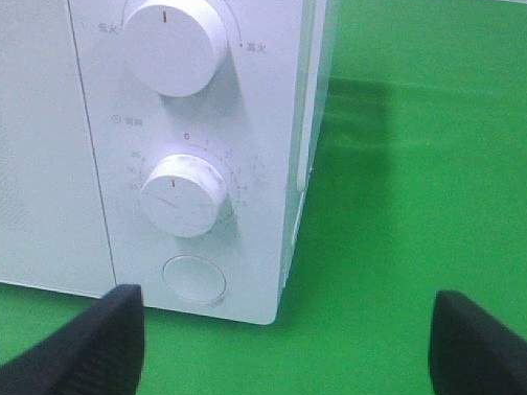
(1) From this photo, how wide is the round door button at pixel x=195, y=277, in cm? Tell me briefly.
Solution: Just about 3.6 cm.
